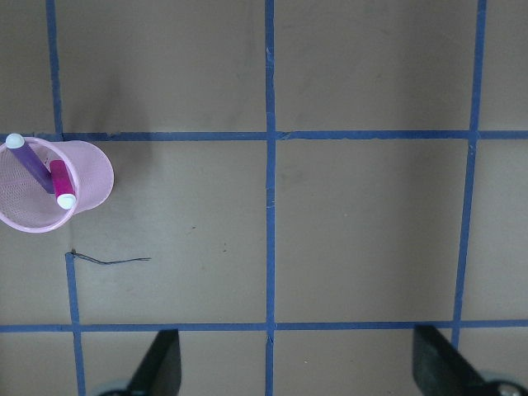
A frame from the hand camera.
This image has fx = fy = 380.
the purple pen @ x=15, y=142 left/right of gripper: Left.
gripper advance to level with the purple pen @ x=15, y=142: 18.5 centimeters.
